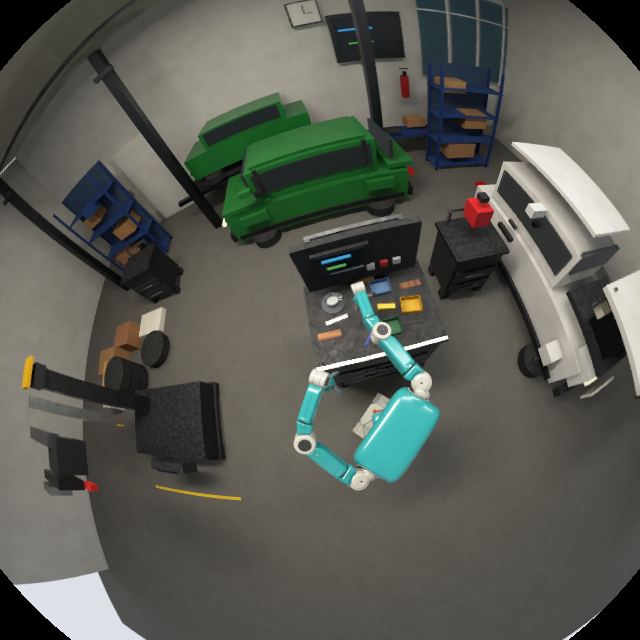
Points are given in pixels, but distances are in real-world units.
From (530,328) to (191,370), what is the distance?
4.08m

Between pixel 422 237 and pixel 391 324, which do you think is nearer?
pixel 391 324

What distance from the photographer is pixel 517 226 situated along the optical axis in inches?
71.31

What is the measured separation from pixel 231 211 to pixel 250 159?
732mm

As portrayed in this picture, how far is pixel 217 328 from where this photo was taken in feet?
9.95

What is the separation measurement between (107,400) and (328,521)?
262.8 centimetres

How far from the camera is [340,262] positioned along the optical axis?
1.47 metres

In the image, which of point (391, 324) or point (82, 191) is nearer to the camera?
point (391, 324)

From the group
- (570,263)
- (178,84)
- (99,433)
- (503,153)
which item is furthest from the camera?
(503,153)

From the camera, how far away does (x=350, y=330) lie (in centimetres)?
162.6

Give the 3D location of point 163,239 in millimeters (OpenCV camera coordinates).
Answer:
(-3196, -1644, 4092)

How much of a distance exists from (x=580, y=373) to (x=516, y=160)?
459.8 centimetres

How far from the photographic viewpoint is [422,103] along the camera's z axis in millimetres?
3147

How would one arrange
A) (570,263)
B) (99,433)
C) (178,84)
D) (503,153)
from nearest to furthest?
(570,263), (178,84), (99,433), (503,153)

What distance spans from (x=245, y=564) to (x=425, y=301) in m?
3.44

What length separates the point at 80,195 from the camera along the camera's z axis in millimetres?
2441

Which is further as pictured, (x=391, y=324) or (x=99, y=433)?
(x=99, y=433)

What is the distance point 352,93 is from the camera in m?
3.01

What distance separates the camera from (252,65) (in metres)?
2.27

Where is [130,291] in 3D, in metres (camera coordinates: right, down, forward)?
(-3.902, -0.587, 3.952)

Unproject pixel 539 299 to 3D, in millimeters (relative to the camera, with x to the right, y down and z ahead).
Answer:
(2152, -201, 1705)

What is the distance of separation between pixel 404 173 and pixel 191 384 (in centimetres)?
362.5

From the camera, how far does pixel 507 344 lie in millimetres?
2123
